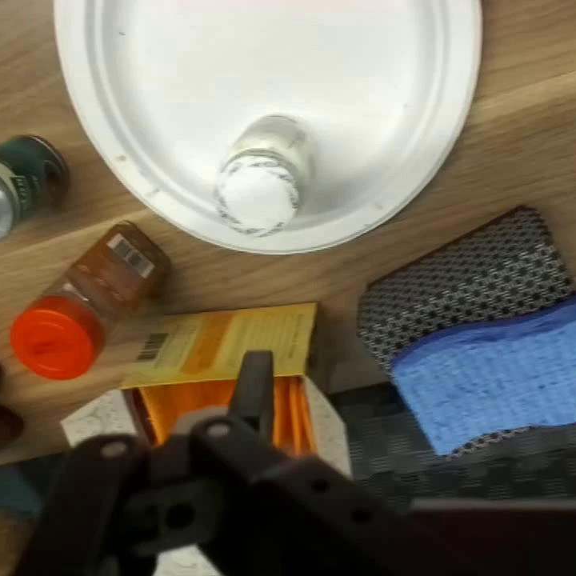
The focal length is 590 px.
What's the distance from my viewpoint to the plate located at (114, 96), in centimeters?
32.4 cm

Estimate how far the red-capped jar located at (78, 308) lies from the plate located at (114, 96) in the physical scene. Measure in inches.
4.7 in

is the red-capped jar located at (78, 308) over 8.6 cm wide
no

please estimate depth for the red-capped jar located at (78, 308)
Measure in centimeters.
29.7 cm

